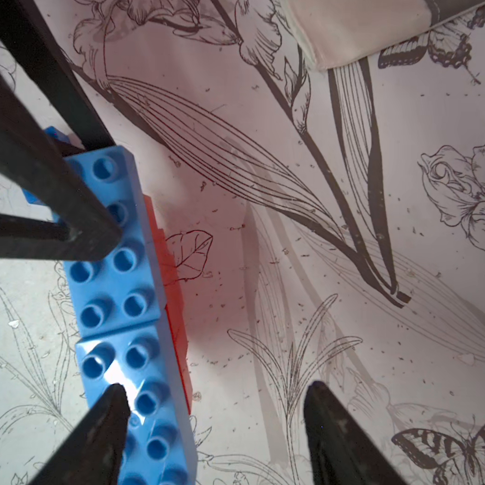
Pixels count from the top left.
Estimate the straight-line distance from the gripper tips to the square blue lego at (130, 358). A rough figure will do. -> 37 millimetres
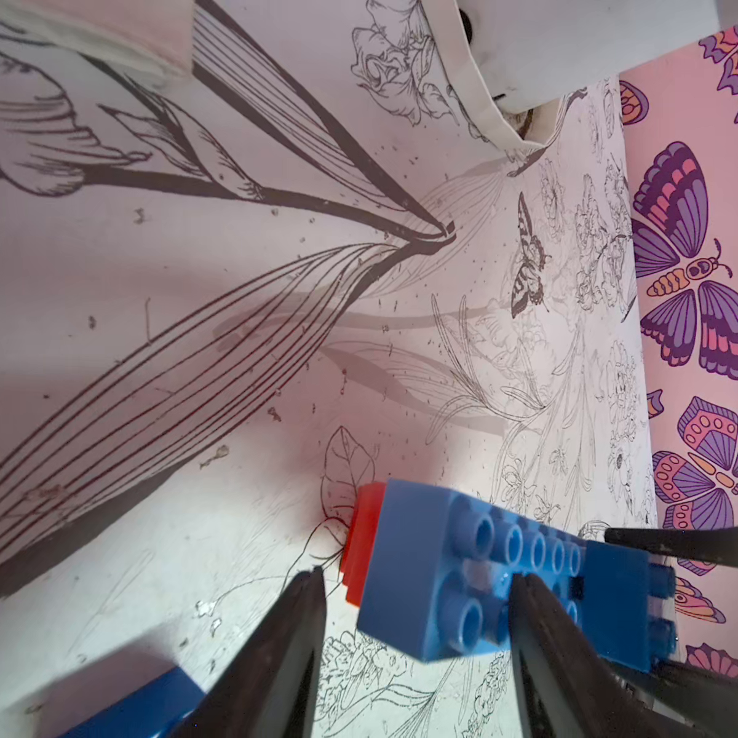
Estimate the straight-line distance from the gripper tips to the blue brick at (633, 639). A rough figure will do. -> 80 millimetres
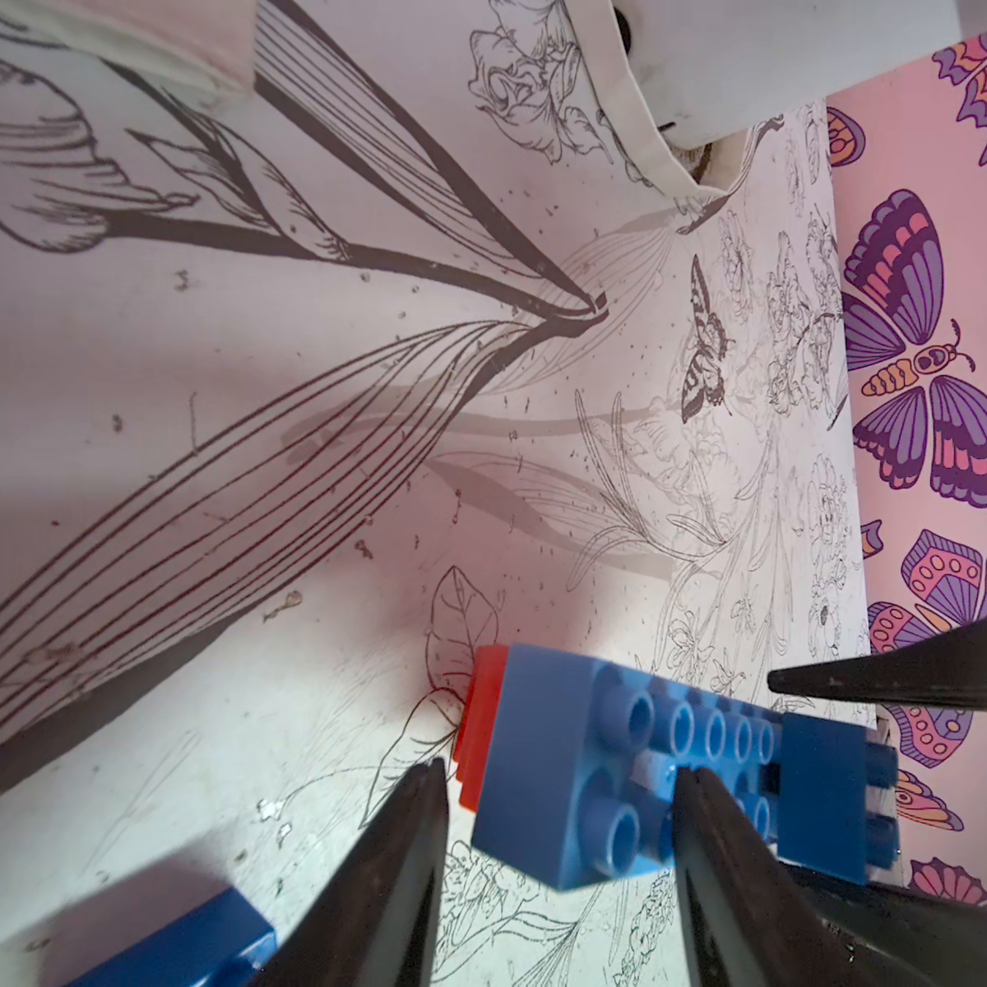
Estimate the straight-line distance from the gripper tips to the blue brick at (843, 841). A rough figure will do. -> 78 millimetres
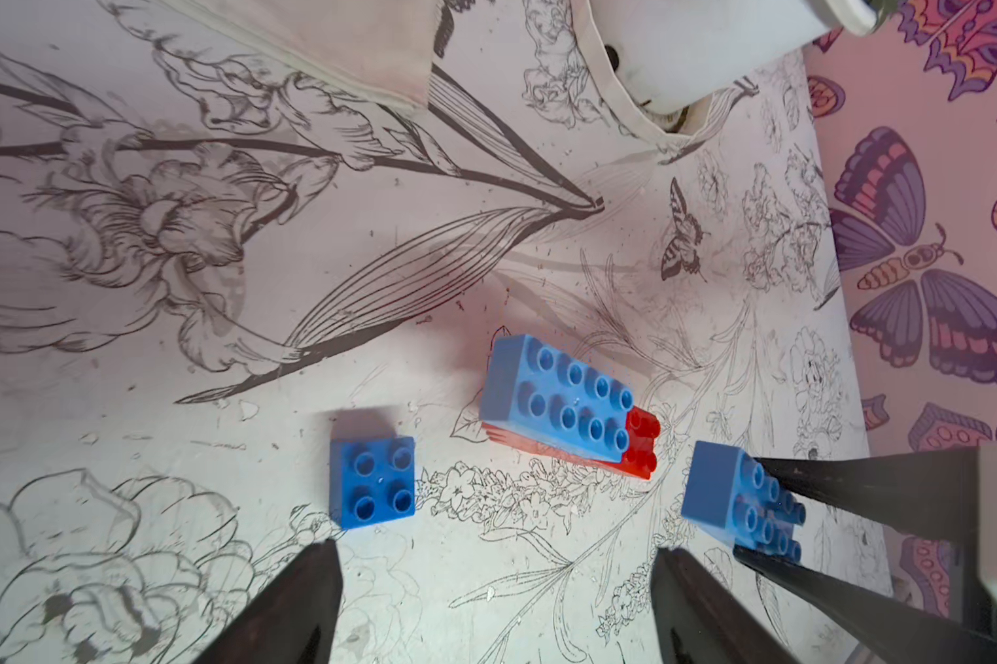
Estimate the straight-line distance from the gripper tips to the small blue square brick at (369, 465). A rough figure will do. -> 100 millimetres
